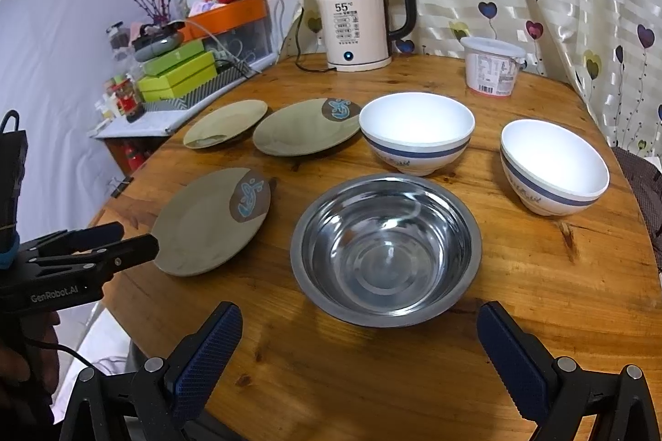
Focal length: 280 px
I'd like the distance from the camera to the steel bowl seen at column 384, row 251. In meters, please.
About 0.219 m.
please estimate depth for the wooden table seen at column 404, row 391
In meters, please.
About 0.151 m.
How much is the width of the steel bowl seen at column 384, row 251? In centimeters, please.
About 12.8 cm.
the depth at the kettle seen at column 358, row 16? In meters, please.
About 0.443 m.
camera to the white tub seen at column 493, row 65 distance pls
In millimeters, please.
About 361 mm.
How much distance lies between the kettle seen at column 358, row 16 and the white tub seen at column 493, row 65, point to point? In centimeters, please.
About 27.5 cm.
